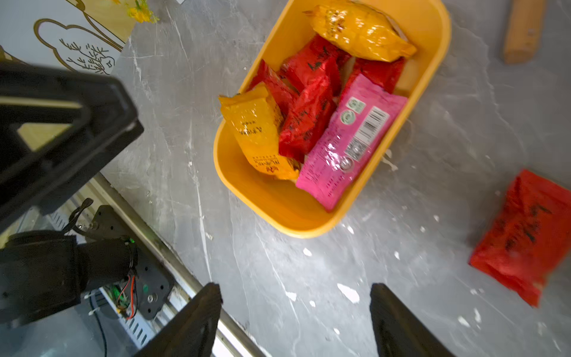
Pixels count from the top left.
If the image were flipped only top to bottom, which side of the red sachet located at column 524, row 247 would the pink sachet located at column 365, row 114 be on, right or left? Left.
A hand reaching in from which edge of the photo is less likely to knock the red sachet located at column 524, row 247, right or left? Left.
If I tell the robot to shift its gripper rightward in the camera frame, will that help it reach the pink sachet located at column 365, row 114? Yes.
